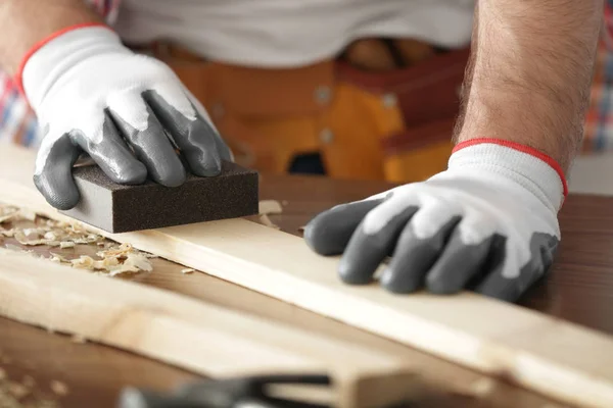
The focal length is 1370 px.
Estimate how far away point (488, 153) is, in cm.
86.5
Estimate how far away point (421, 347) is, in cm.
74.3
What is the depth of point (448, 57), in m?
1.250
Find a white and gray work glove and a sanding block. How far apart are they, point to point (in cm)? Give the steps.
White and gray work glove: pixel (454, 226), depth ≈ 78.5 cm
Sanding block: pixel (162, 200), depth ≈ 87.7 cm
Difference in the image plane ≈ 17.8 cm
Depth difference = 87.7 − 78.5 = 9.2 cm
Distance = √(difference in the image plane² + depth difference²) = √(17.8² + 9.2²) = 20.0 cm
